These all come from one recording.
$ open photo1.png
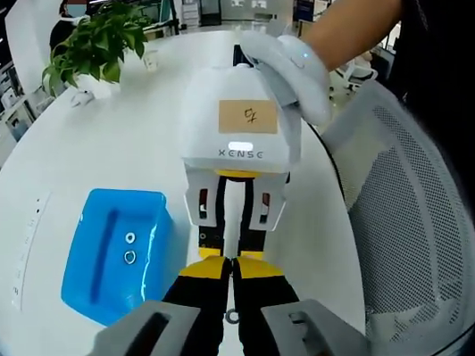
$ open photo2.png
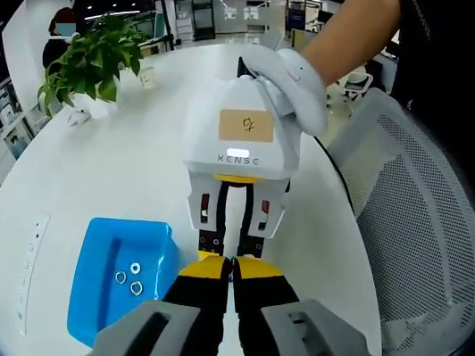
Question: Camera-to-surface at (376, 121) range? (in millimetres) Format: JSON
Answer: {"estimate_mm": 249}

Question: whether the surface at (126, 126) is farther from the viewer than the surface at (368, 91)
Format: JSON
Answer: {"estimate": true}

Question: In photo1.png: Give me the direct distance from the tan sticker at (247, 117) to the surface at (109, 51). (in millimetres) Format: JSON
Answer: {"estimate_mm": 494}

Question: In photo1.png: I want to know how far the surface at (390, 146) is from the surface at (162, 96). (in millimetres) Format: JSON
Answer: {"estimate_mm": 547}

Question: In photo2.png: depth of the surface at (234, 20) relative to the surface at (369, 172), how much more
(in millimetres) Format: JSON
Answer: {"estimate_mm": 4159}

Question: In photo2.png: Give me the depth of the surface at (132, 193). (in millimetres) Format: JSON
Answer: {"estimate_mm": 286}

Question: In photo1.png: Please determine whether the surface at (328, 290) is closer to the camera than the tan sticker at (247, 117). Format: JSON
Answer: {"estimate": false}

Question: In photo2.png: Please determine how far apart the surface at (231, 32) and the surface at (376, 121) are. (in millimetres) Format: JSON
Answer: {"estimate_mm": 6504}

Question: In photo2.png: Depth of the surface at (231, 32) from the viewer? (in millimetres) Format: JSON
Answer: {"estimate_mm": 4799}

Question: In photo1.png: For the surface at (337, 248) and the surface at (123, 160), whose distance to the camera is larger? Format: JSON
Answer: {"estimate": "surface at (123, 160)"}

